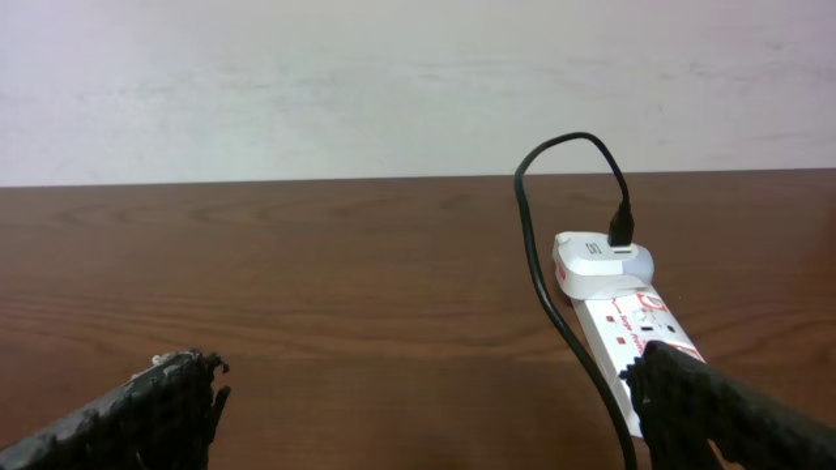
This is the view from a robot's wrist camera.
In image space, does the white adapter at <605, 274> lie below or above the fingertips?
above
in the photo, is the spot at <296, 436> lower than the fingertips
yes
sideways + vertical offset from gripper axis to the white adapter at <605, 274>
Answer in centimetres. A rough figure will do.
right: 15 centimetres, down: 10 centimetres
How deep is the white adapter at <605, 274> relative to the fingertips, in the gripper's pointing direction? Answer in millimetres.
216 millimetres
